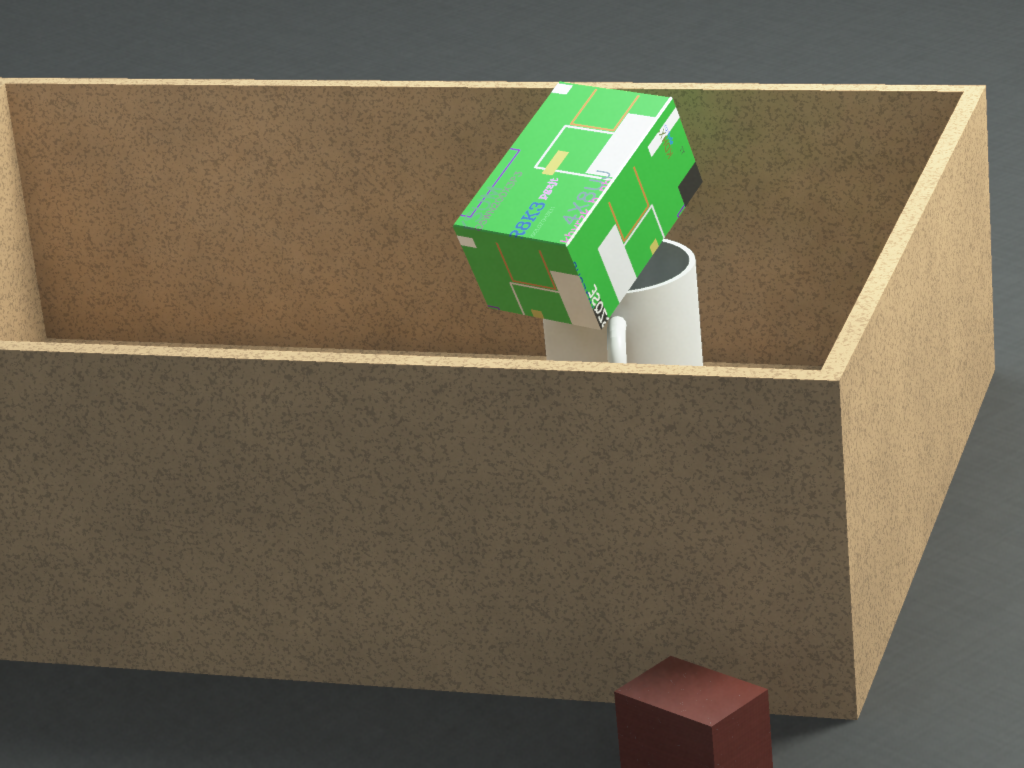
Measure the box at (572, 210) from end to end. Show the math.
Real span ≈ 14.0 cm
Opposite edges: (504, 310), (652, 95)
Span in pixels = √((652 - 504)² + (310 - 95)²) = 261 px
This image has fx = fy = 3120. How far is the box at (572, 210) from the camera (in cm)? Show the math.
Distance from the camera = focal length · real span / span in pixels = 3120 · 14.0 / 261 = 167.4 cm
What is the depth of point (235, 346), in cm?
190.3
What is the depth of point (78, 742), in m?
1.475
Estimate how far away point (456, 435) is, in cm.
142.9
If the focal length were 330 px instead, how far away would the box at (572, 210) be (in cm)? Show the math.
Distance from the camera = focal length · real span / span in pixels = 330 · 14.0 / 261 = 17.7 cm
